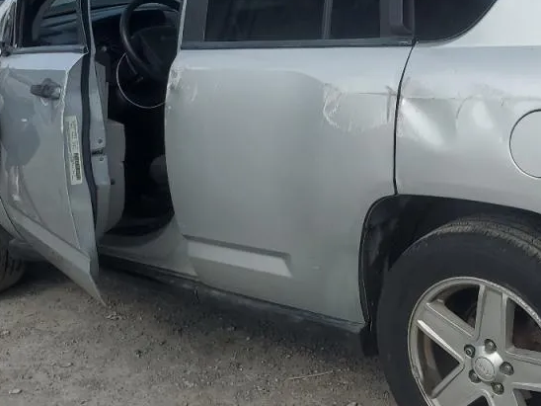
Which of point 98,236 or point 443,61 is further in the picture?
point 98,236

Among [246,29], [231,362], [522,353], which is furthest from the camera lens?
[231,362]

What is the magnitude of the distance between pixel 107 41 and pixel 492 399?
2.49 meters

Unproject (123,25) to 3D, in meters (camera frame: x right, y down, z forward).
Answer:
(-0.61, -0.75, 4.41)

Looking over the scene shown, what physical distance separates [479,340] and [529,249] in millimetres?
359

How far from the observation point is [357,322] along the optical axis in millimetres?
3318

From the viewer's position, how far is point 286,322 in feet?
11.6

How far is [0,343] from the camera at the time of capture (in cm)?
464

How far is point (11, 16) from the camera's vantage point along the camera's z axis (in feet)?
14.5

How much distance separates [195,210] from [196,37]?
0.61 metres

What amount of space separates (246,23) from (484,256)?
1.25 m

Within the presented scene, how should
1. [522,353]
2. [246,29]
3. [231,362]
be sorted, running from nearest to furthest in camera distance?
[522,353] < [246,29] < [231,362]

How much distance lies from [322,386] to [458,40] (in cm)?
156

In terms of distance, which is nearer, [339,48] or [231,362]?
[339,48]

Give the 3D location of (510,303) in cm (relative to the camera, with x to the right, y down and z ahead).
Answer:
(66, 28, 279)

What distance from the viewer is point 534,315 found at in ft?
8.89

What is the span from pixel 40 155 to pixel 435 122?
1.80 m

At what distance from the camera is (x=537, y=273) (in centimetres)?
265

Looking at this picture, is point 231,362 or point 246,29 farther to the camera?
point 231,362

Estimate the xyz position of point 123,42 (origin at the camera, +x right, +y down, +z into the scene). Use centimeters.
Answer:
(-61, -67, 440)

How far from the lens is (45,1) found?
4.39 meters

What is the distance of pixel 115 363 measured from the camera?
4.32m

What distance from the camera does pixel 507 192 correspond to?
8.82 ft
